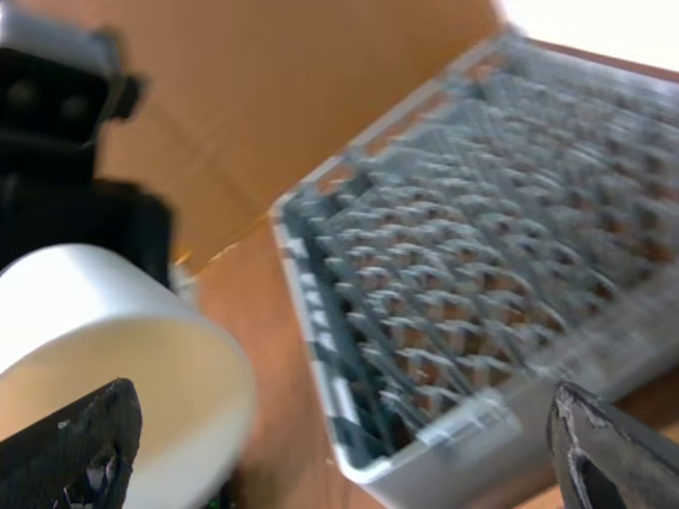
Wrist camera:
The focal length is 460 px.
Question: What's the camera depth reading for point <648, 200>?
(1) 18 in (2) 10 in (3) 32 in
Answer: (1)

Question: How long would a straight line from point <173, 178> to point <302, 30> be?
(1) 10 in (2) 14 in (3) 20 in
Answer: (2)

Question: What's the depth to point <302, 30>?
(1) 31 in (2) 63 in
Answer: (1)

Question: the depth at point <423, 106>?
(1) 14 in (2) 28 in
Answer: (2)

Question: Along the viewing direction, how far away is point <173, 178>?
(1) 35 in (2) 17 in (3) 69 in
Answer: (1)

